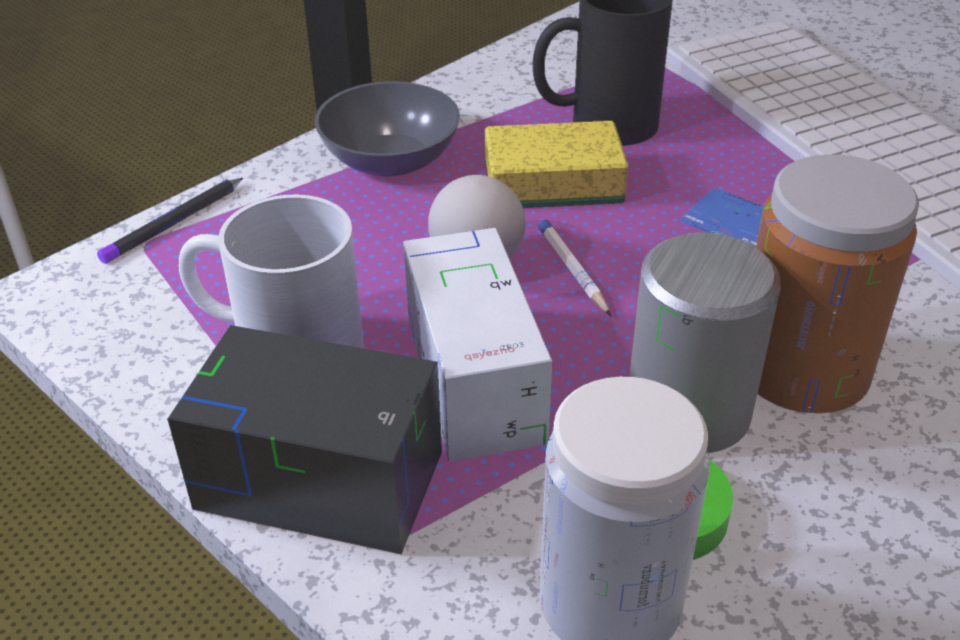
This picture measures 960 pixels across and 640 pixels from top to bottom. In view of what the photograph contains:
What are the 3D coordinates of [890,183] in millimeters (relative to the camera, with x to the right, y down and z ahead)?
(225, -75, 603)

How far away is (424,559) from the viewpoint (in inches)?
22.89

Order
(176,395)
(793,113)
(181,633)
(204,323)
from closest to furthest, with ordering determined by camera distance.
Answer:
(176,395) < (204,323) < (793,113) < (181,633)

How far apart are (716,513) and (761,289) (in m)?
0.120

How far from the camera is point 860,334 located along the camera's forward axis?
24.17 inches

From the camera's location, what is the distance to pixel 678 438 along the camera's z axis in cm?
46.9

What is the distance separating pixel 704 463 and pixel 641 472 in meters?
0.041

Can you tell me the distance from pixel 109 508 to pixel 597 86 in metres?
1.241

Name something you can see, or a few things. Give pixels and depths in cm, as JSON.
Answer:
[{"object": "pen", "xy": [166, 220], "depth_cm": 80.3}, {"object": "pencil", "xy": [573, 265], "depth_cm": 75.8}]

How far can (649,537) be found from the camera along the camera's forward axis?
1.535ft

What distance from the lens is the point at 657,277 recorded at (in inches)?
23.01

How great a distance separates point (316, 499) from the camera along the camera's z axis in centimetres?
57.1

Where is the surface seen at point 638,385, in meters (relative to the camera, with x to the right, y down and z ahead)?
(0.071, 0.029, 0.494)

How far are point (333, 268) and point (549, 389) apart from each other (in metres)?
0.142

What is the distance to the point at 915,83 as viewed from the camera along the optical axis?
38.07 inches

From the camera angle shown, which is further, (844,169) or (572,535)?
(844,169)

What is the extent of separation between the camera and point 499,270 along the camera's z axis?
65.9cm

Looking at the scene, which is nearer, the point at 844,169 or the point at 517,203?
the point at 844,169
